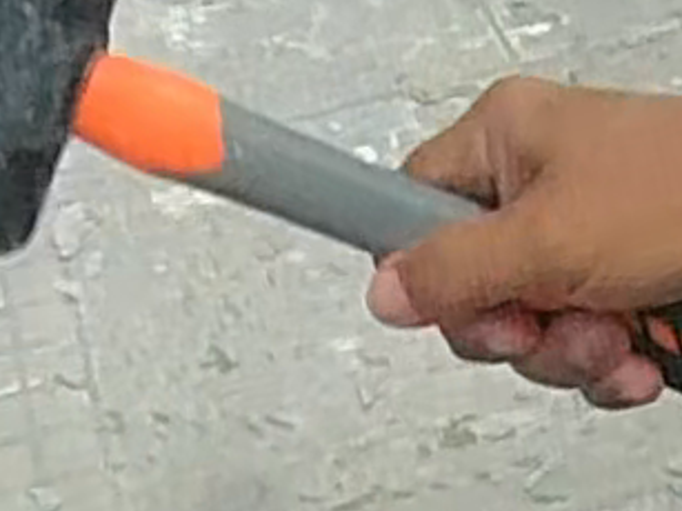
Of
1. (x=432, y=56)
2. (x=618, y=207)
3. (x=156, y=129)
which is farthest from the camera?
(x=432, y=56)

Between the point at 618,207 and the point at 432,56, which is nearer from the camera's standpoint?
the point at 618,207

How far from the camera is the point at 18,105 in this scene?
404mm

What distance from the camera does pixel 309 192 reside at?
0.413m

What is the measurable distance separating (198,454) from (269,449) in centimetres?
3.6

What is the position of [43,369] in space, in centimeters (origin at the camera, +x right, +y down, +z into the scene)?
(-15.7, 6.0, 77.5)

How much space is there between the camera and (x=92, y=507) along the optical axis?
0.722m

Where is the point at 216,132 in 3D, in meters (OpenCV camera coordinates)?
(-0.035, -0.035, 0.407)

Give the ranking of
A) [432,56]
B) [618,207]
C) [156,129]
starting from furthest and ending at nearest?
[432,56]
[156,129]
[618,207]

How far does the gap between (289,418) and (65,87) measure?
37.5 centimetres

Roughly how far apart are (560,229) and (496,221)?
0.027 meters

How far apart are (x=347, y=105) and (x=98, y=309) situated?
0.204 metres

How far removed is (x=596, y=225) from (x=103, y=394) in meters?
0.444

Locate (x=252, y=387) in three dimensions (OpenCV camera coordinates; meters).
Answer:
(-0.046, 0.068, 0.767)

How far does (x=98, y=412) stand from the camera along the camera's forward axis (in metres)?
0.758

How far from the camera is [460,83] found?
90.0cm

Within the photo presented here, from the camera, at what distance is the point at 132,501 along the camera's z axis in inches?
28.52

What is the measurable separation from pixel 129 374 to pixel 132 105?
0.382 meters

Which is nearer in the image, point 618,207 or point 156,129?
point 618,207

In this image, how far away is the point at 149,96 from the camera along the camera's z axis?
41.1 centimetres

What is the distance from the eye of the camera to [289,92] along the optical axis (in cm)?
89.8

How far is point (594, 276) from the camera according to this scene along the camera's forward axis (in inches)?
14.77
